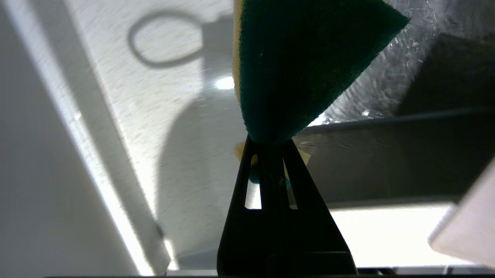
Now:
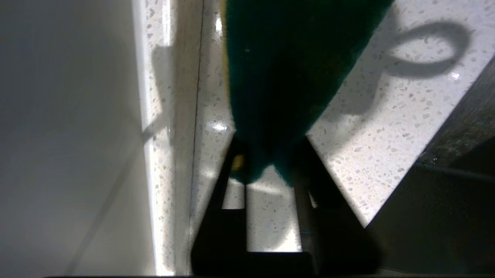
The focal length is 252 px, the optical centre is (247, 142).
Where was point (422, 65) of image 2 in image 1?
[209, 28]
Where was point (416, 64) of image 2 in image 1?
[206, 29]
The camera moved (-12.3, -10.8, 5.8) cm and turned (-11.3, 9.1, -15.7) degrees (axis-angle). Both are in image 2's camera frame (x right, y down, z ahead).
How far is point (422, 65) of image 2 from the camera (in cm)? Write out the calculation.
In image 1: (209, 28)
Lens distortion: small
With the camera's turn undone = (209, 28) rotated by (11.3, -9.1, 15.7) degrees = (205, -56)
Shift in x = 205 − 422 = -217 px
Pixels from centre = 205 − 247 = -42 px
Depth = (focal length × move right − pixels from centre × move ahead) / shift = (252 × (-12.3) − (-42) × 5.8) / (-217) = (-3099.6 − (-243.6)) / (-217) = -2856 / (-217) = 13.2 cm
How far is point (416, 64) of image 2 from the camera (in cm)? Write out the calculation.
In image 1: (206, 29)
Lens distortion: small
With the camera's turn undone = (206, 29) rotated by (11.3, -9.1, 15.7) degrees = (201, -56)
Shift in x = 201 − 416 = -215 px
Pixels from centre = 201 − 247 = -46 px
Depth = (focal length × move right − pixels from centre × move ahead) / shift = (252 × (-12.3) − (-46) × 5.8) / (-215) = (-3099.6 − (-266.8)) / (-215) = -2832.8 / (-215) = 13.2 cm
